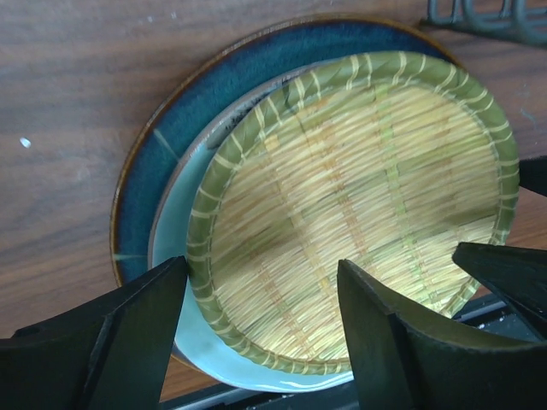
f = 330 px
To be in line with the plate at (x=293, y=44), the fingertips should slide 1.4 centimetres to the right.
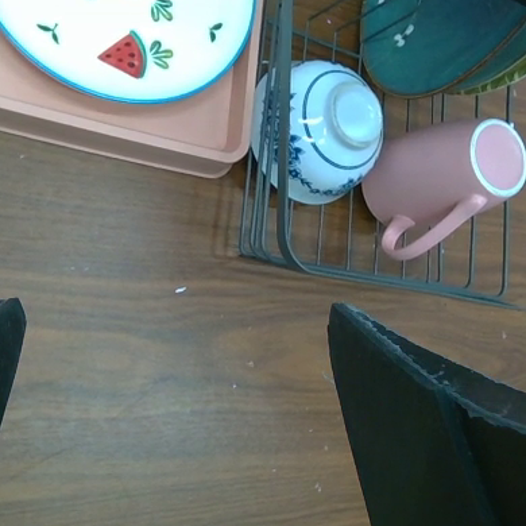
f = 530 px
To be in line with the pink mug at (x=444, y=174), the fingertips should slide 18.9 centimetres to the right.
